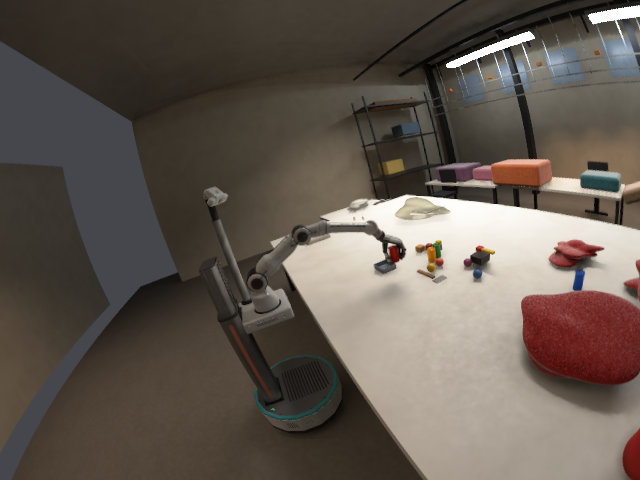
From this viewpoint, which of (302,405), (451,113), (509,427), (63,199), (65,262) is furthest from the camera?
(451,113)

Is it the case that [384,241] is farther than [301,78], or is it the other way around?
[301,78]

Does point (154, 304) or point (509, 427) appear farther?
point (154, 304)

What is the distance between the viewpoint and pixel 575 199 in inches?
135.46

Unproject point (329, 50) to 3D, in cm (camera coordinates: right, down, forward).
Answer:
(21.3, -424.1, 457.1)

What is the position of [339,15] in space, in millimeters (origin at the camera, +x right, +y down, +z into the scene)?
(334, -3841, 3129)

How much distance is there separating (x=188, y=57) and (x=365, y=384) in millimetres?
4930

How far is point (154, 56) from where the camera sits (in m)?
2.60

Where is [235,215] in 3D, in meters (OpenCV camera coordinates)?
(-1.991, -0.577, 5.730)

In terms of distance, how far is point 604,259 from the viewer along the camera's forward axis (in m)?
0.86

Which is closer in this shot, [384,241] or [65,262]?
[384,241]

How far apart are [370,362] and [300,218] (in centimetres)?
537.8

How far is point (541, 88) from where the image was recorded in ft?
11.98

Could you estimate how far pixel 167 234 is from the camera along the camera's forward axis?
5.29m

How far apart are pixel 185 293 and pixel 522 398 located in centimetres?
551.6

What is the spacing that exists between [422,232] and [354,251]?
2.255 feet

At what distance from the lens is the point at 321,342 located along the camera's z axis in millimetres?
2388

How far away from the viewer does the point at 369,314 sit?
135.2 centimetres

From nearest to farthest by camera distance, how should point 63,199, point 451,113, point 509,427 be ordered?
point 509,427
point 63,199
point 451,113

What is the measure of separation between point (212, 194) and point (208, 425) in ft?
6.04

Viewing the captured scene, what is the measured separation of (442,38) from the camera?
14.243ft

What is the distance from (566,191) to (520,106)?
303.6cm

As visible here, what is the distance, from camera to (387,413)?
28.68 inches
